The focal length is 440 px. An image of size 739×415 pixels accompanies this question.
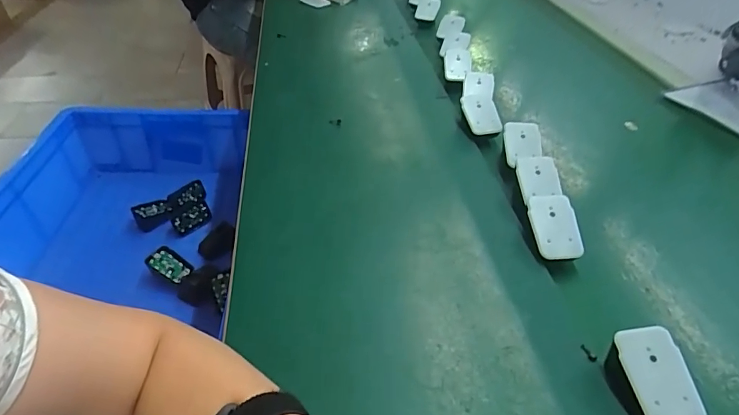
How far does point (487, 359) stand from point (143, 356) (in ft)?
0.809

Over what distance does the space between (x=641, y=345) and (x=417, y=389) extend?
168 mm

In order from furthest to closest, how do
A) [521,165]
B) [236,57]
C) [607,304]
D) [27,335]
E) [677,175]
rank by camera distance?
[236,57]
[677,175]
[521,165]
[607,304]
[27,335]

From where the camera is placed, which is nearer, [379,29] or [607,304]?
[607,304]

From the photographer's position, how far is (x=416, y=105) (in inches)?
24.66

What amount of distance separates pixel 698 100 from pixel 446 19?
1.374ft

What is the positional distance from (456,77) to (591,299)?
36.4 cm

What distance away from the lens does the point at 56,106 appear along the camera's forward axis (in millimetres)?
1693

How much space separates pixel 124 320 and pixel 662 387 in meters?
0.366

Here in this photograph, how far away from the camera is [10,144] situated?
162.9 centimetres

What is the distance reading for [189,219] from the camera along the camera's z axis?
767 millimetres

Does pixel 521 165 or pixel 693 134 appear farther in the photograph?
pixel 693 134

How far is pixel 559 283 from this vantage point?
1.386 feet

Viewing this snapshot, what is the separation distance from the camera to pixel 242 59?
1257 millimetres

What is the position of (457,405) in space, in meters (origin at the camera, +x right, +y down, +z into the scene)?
(0.064, 0.145, 0.322)

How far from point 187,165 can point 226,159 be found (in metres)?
0.086

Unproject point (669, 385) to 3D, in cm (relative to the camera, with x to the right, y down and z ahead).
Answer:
(21.1, 12.6, 31.0)

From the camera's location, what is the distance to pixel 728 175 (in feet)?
2.408

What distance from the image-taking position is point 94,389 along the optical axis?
0.870 ft

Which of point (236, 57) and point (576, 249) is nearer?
point (576, 249)

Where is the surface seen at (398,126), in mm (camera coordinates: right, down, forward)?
(40, -111, 601)

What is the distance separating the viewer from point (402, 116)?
616mm

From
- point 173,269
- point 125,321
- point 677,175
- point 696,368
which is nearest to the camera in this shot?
point 125,321
